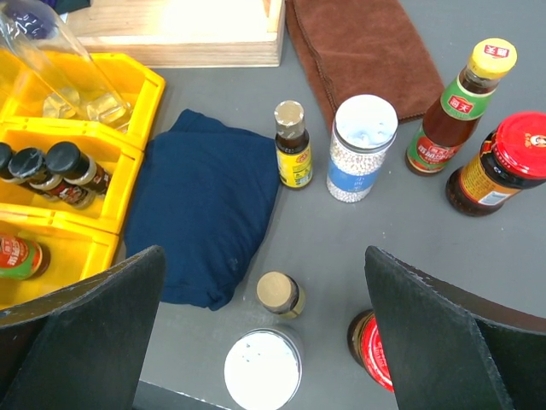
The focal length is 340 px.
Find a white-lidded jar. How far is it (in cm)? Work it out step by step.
Position in the image: (364, 121)
Opposite edges: (331, 143), (386, 153)
Size in pixels = sqrt((386 - 331)^2 + (153 - 143)^2) = 56 px
Actual size ≈ 5.2 cm
Distance = focal length * actual size / size in pixels = 340 * 5.2 / 56 = 31.6 cm
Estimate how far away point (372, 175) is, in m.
0.361
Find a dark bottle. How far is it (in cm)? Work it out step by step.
Position in the image: (66, 161)
Opposite edges: (71, 183), (86, 154)
Size in pixels = sqrt((86 - 71)^2 + (183 - 154)^2) = 33 px
Actual size ≈ 4.0 cm
Distance = focal length * actual size / size in pixels = 340 * 4.0 / 33 = 41.2 cm
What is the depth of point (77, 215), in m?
0.397
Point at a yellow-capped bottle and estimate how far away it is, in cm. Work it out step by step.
Position in the image: (452, 119)
Opposite edges: (443, 93), (479, 120)
Size in pixels = sqrt((479 - 443)^2 + (120 - 93)^2) = 45 px
Actual size ≈ 4.4 cm
Distance = focal length * actual size / size in pixels = 340 * 4.4 / 45 = 33.2 cm
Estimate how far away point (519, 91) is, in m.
0.459
